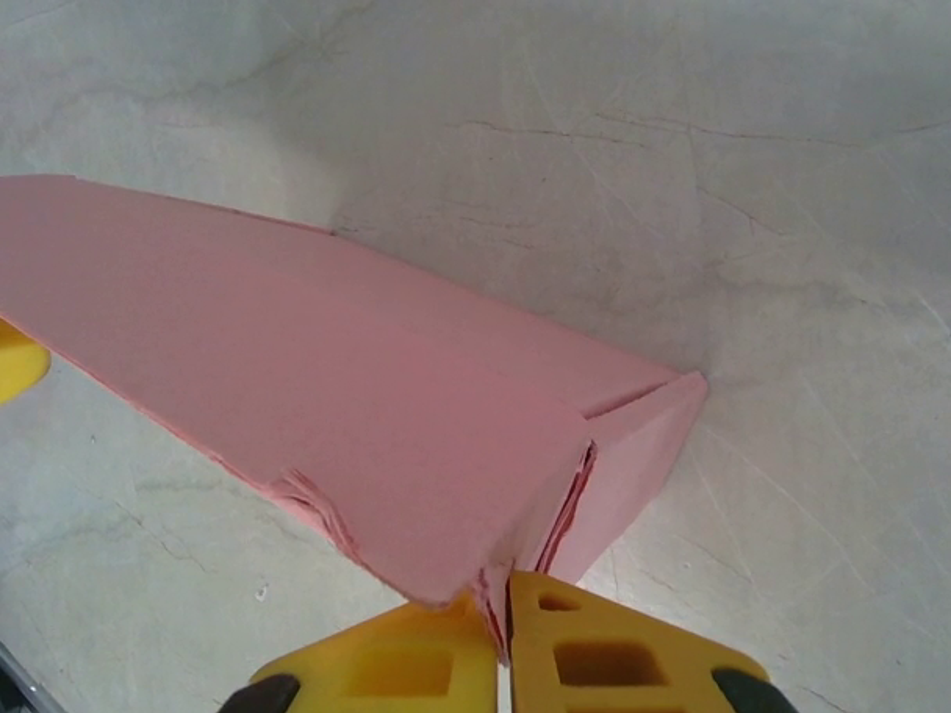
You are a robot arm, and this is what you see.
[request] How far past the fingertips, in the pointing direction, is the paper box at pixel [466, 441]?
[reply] Around 0.005 m.
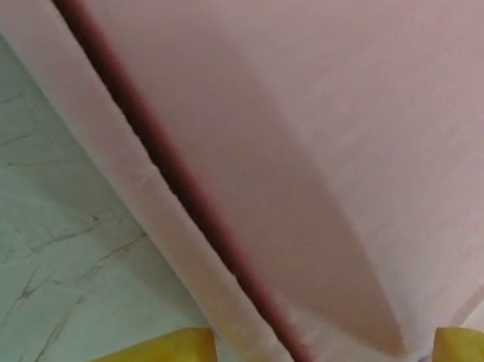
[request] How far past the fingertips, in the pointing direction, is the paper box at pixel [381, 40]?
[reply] Around 0.018 m.
